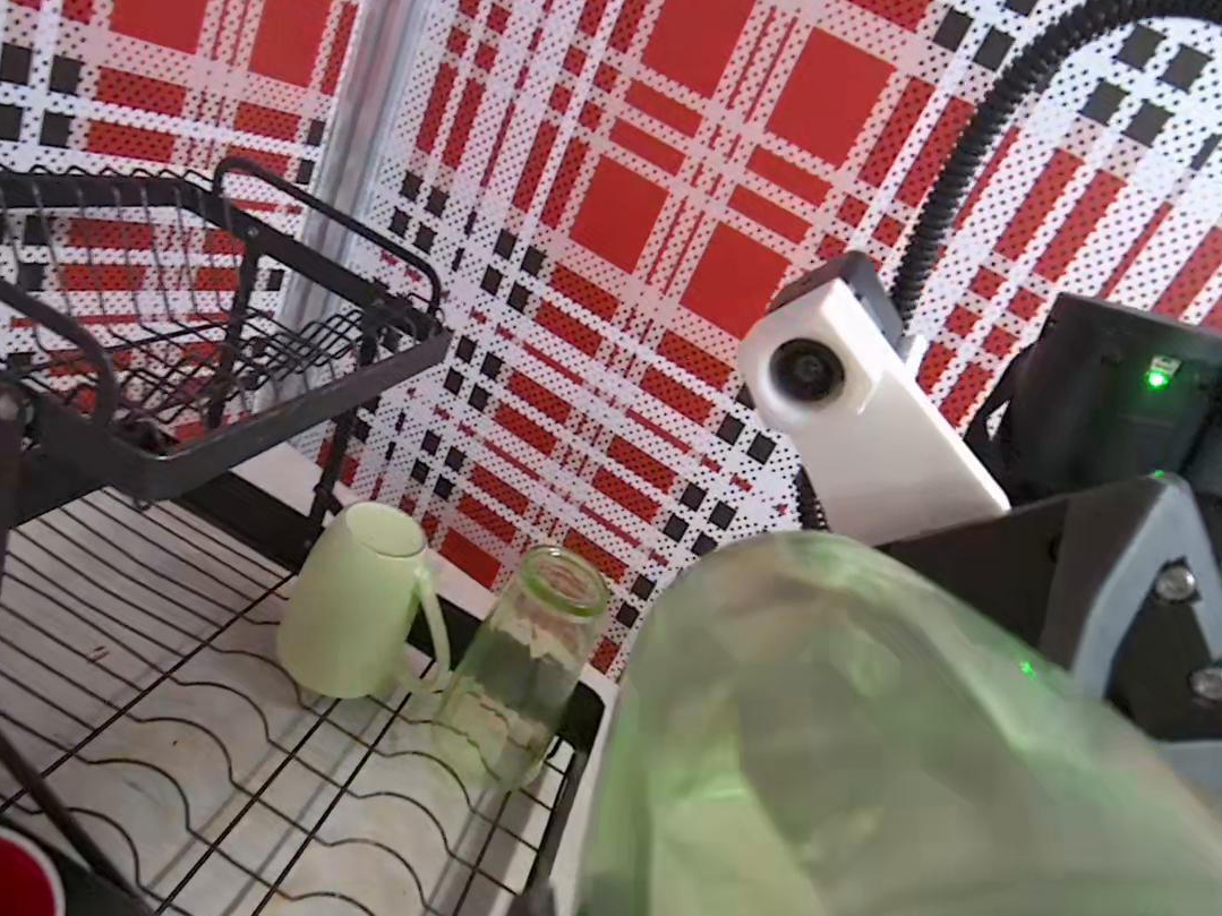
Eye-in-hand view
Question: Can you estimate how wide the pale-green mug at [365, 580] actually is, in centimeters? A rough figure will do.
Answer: 10 cm

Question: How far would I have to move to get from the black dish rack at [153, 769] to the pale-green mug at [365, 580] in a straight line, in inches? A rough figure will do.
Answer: 6 in

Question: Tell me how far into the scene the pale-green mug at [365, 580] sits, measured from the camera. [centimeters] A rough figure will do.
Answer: 48 cm

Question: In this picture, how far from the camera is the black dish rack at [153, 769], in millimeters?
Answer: 430 mm

